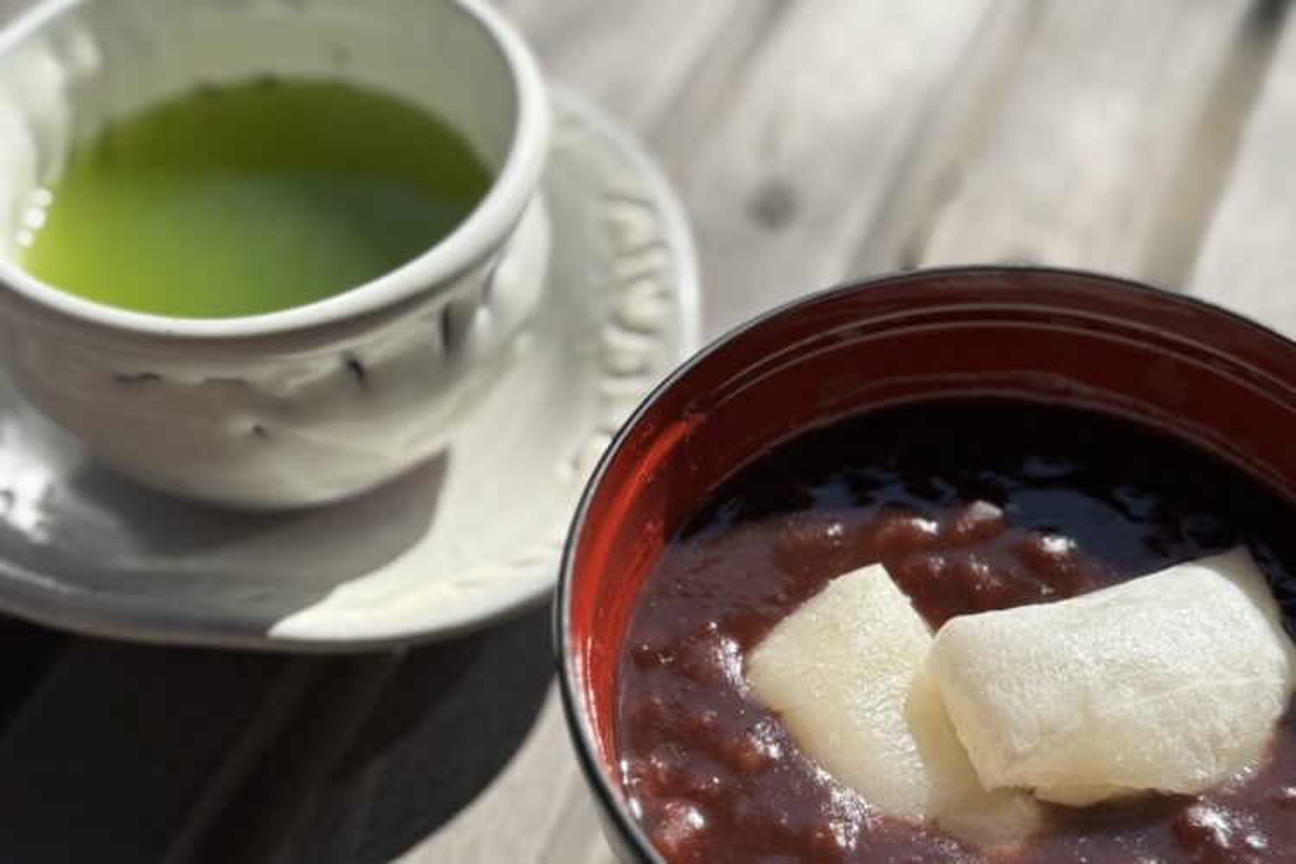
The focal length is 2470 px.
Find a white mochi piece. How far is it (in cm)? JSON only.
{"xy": [878, 711], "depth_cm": 35.9}
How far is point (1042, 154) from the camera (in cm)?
52.1
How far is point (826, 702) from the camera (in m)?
0.361
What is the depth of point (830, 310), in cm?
38.4
